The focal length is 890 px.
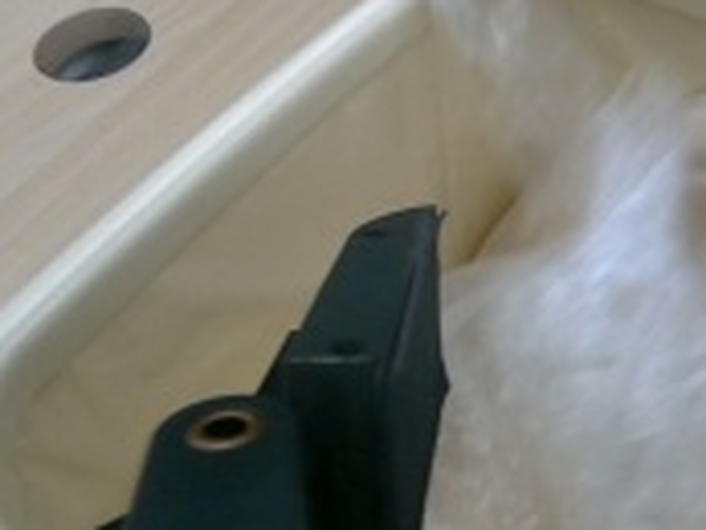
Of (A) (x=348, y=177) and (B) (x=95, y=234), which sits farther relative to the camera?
(A) (x=348, y=177)

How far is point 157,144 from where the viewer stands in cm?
37.1

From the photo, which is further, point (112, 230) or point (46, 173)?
point (46, 173)

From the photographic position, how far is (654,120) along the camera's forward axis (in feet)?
0.603

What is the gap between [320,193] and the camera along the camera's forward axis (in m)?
0.176

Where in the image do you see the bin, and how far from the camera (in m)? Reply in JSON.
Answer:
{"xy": [79, 291], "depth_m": 0.140}

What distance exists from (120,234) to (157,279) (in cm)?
1.1

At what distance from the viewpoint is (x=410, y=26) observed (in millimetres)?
174

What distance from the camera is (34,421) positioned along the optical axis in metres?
0.138

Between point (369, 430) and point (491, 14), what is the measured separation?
0.131m

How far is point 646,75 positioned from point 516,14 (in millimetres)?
32

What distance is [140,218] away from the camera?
0.146 m

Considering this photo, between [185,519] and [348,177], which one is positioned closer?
[185,519]

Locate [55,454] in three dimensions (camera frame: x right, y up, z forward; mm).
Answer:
(-43, -28, 143)

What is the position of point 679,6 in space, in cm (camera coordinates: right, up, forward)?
(6.5, 5.2, 16.7)

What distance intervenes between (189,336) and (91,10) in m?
0.310

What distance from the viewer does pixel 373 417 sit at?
0.074 meters

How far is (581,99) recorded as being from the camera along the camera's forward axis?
19.4 cm
